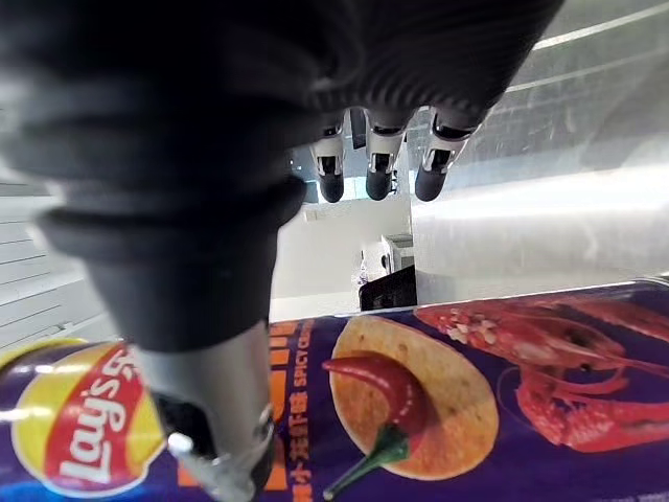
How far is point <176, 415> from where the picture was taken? 2.6 in
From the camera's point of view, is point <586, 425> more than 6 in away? No
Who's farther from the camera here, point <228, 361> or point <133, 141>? Point <228, 361>
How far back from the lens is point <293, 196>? 2.4 in
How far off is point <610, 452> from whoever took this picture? 3.3 in
